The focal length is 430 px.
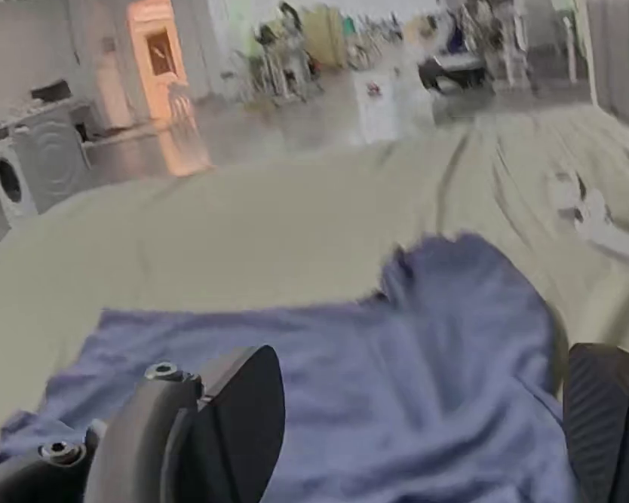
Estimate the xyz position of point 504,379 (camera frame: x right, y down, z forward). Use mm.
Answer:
(165, 123, 357)

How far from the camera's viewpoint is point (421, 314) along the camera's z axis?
49.7 cm

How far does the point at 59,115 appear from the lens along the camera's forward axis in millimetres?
2689

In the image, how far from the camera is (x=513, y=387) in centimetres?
34.1

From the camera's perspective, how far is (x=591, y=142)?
2.563 ft

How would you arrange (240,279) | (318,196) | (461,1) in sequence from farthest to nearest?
(461,1) > (318,196) > (240,279)

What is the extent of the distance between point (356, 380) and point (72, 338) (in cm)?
50.1

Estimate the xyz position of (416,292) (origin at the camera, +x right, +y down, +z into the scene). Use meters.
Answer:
(0.128, 0.055, 0.537)

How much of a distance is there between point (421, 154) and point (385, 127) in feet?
8.388

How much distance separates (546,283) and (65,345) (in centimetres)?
73.0

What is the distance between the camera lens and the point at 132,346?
599 millimetres

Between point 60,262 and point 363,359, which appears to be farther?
point 60,262

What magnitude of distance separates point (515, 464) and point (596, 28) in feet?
3.532

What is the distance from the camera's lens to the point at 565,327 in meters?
0.409

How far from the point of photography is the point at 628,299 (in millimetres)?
397

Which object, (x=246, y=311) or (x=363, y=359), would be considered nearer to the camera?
(x=363, y=359)

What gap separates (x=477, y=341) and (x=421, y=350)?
0.059 meters

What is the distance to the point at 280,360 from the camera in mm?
509

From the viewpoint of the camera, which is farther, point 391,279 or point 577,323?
point 391,279

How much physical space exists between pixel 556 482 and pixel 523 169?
0.673m

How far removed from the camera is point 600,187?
616 mm

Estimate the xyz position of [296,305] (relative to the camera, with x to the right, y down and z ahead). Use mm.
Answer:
(-27, 76, 605)

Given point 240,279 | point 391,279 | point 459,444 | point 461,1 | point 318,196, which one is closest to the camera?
point 459,444
